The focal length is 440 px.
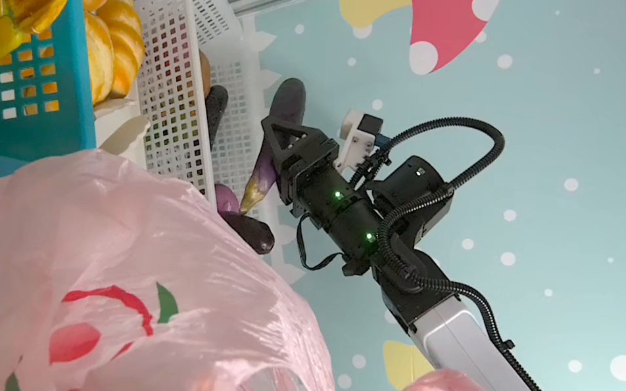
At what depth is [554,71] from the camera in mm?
690

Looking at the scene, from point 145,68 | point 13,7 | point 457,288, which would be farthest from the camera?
point 145,68

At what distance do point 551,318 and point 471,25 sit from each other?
1.307ft

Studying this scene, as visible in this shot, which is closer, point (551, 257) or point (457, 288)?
point (457, 288)

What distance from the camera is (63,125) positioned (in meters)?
0.25

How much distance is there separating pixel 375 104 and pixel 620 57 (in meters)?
0.31

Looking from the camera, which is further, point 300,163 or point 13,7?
point 300,163

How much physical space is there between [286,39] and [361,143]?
0.879 feet

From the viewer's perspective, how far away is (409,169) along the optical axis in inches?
20.44

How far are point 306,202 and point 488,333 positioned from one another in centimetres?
22.4

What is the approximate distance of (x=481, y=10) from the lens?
710 mm

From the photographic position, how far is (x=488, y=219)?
681mm

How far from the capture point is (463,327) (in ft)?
1.42

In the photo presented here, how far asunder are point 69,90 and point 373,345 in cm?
56.5

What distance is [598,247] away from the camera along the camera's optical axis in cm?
66.2

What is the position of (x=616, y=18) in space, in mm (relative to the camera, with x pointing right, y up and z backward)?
(387, 214, -688)

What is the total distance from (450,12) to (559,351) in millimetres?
469

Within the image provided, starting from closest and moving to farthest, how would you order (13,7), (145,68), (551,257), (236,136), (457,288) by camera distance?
(13,7) → (457,288) → (145,68) → (551,257) → (236,136)

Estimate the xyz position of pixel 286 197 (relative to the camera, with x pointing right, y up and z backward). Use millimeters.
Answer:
(-36, -3, -550)

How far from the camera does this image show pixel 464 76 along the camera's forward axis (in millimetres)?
704

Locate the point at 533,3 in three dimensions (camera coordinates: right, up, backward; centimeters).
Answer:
(29.3, 24.4, -70.2)

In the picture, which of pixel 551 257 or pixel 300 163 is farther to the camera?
pixel 551 257

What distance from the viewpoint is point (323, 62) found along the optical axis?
0.73 metres
